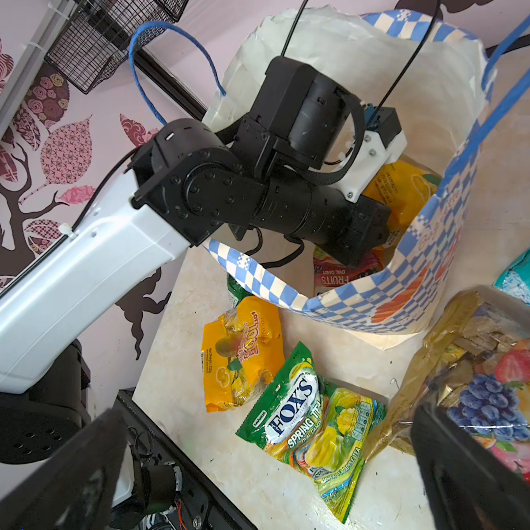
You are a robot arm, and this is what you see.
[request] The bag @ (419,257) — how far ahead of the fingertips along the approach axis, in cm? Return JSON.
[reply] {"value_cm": 12.6}
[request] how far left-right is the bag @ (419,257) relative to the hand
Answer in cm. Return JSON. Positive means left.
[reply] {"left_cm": -10.5}
